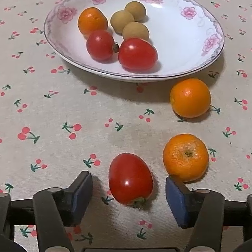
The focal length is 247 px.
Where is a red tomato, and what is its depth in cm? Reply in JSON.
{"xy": [130, 179], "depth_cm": 14.6}
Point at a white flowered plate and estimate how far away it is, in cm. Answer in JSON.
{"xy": [185, 56], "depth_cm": 24.8}
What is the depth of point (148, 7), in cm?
29.5
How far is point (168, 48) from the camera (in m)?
0.255
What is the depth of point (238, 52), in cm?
27.4
